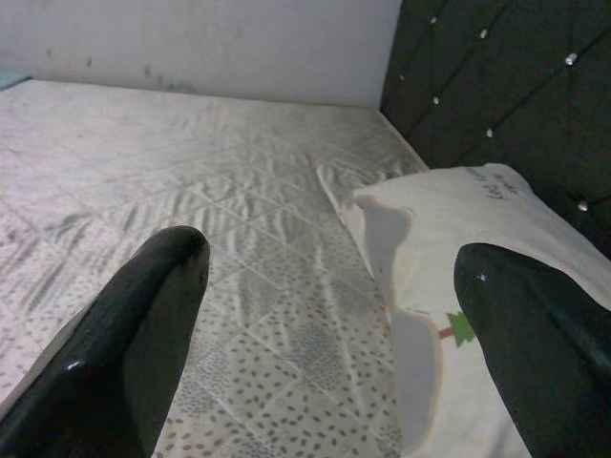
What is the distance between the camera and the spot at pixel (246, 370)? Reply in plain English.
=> 0.478 m or so.
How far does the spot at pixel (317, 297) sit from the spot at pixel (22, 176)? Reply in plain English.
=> They're about 0.653 m apart.
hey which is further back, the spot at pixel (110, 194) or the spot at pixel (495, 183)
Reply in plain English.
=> The spot at pixel (110, 194) is further away.
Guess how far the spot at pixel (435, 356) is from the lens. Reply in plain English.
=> 0.417 m.
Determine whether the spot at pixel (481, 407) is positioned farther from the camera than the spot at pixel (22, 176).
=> no
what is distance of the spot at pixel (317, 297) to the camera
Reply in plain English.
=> Somewhere near 0.606 m.
